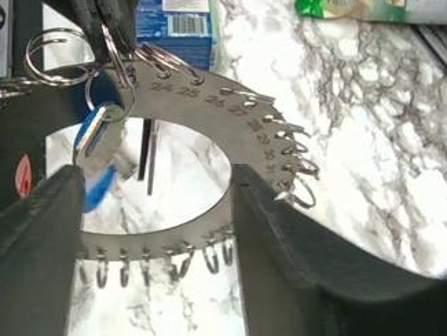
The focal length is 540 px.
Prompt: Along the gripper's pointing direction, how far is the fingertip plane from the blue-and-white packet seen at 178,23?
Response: 13.3 inches

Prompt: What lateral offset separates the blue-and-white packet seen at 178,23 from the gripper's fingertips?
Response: Right 0.4 inches

